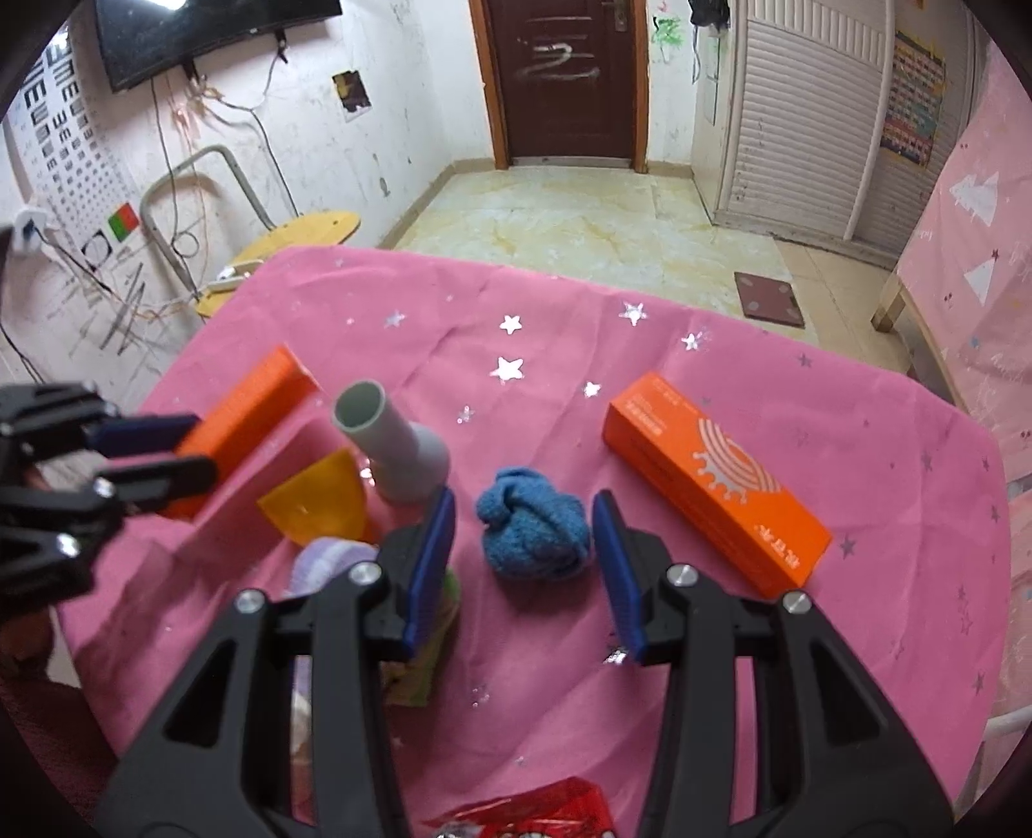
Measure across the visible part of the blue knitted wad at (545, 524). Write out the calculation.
Physical size ≈ 3.1 cm
Edges: (485, 524), (587, 524)
Apparent size = 587 - 485 = 102 px
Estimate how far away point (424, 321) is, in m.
0.202
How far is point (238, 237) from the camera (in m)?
0.834
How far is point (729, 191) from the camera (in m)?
1.416
